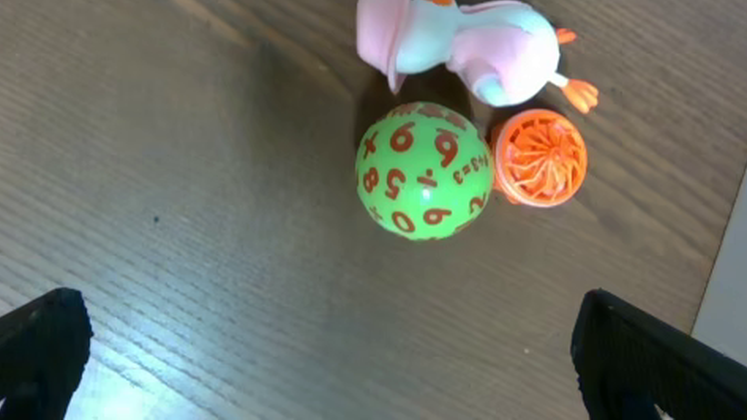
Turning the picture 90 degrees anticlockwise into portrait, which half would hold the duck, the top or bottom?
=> Top.
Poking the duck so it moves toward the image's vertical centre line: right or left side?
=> Right.
